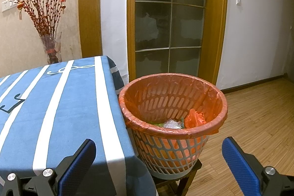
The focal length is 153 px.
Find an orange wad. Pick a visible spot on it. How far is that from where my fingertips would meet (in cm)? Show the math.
Where the fingertips would meet: at (161, 138), depth ≈ 12.9 cm
Orange wad: at (193, 119), depth ≈ 42.8 cm
Ahead = object depth - fingertip depth = 42.8 - 12.9 = 29.9 cm
Right of the fingertips ≈ 9.6 cm
Down from the fingertips ≈ 3.2 cm
Total distance = √(ahead² + right² + down²) = √(29.9² + 9.6² + 3.2²) = 31.6 cm
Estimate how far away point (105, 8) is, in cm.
93.0
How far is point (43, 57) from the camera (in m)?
0.896
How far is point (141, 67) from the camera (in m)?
1.621
